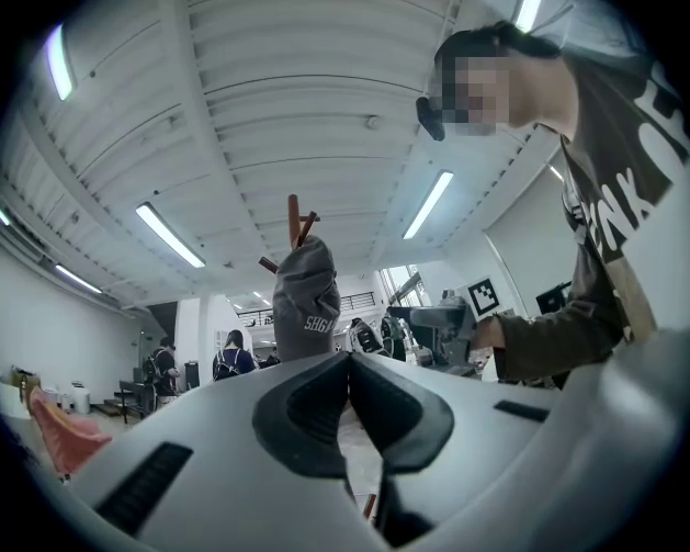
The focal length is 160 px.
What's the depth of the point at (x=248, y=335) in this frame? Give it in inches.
The camera is 214.6 in from the point at (x=248, y=335).

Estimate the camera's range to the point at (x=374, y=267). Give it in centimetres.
Looks like 352.5 cm.

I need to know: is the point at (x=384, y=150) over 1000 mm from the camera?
yes

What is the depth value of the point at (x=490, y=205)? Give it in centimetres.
About 233.9 cm.

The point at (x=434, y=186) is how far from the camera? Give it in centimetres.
Somewhere near 154.1 cm.

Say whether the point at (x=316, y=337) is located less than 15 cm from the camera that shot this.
no

